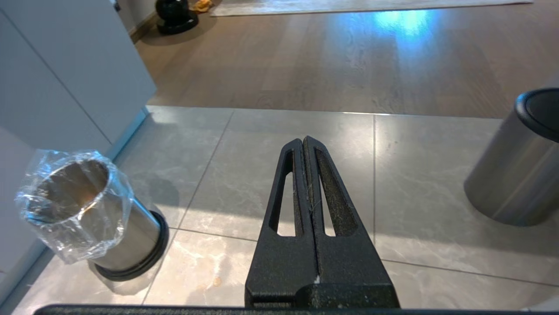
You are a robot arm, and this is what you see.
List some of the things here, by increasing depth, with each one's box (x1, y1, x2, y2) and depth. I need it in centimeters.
1. metal trash can: [23, 155, 169, 281]; 59.8 cm
2. metal trash can: [464, 88, 559, 226]; 68.7 cm
3. clear plastic bag: [15, 150, 134, 264]; 72.0 cm
4. white cabinet: [0, 127, 44, 303]; 75.3 cm
5. black round base object: [95, 211, 169, 281]; 78.7 cm
6. white cabinet: [0, 0, 155, 143]; 88.3 cm

